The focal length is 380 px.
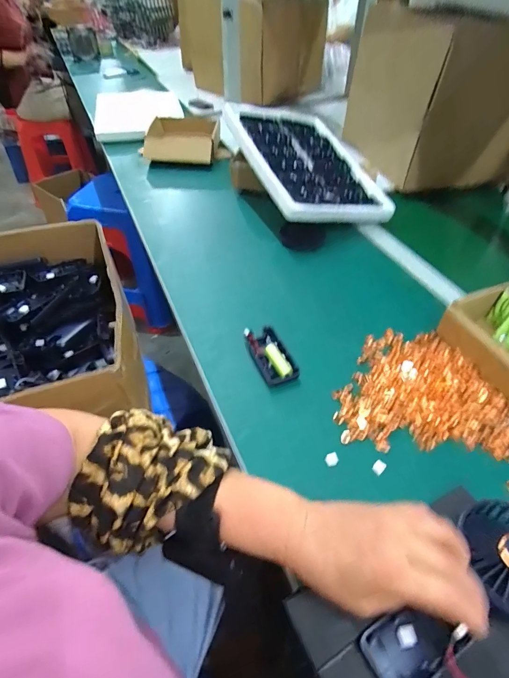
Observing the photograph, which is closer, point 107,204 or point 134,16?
point 107,204

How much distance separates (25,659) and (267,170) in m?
0.686

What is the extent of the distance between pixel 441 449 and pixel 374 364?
128mm

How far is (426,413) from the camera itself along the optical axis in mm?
443

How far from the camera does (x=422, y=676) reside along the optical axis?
268mm

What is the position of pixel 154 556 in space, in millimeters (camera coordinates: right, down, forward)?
(-122, 266, 457)

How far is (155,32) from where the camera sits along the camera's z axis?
1.811 meters

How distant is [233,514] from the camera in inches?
11.41

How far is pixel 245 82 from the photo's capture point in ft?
3.723

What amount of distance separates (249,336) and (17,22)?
6.360 feet

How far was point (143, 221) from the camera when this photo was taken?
0.739 metres

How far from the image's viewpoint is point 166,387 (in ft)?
2.397

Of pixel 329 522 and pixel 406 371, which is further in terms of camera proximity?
pixel 406 371

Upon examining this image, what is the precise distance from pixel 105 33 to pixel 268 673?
2.878 m

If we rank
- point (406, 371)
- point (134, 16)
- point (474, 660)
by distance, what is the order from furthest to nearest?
point (134, 16) → point (406, 371) → point (474, 660)

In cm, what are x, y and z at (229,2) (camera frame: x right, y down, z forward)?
(-6.5, -86.3, 96.1)

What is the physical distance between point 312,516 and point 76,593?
0.547 feet

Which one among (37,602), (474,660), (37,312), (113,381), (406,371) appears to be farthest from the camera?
(37,312)

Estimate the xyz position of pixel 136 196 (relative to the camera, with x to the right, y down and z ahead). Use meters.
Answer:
(-0.256, -0.311, 0.817)

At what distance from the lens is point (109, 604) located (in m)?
0.230

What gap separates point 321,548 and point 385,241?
0.630 metres

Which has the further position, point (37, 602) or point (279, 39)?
point (279, 39)

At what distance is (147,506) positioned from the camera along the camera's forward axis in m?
0.285
